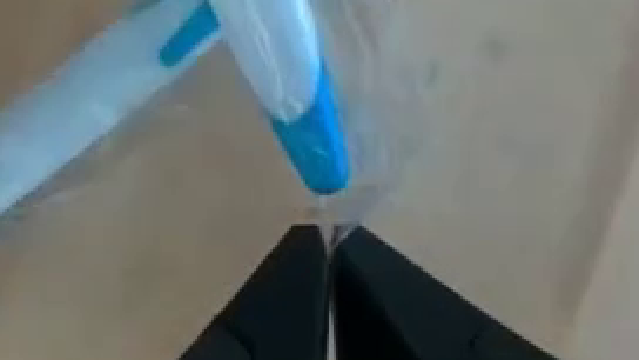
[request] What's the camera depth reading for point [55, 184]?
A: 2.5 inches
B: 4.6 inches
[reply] B: 4.6 inches
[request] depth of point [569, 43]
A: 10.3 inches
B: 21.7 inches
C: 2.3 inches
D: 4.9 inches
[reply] D: 4.9 inches
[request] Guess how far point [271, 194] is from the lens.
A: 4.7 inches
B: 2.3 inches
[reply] A: 4.7 inches
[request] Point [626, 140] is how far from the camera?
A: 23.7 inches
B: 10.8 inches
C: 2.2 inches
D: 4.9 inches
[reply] D: 4.9 inches
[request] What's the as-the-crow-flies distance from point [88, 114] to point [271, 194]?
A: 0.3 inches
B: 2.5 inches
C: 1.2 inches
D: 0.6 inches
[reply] C: 1.2 inches
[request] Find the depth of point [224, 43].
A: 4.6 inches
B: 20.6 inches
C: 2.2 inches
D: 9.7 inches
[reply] A: 4.6 inches
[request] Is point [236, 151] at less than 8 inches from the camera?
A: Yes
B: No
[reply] A: Yes
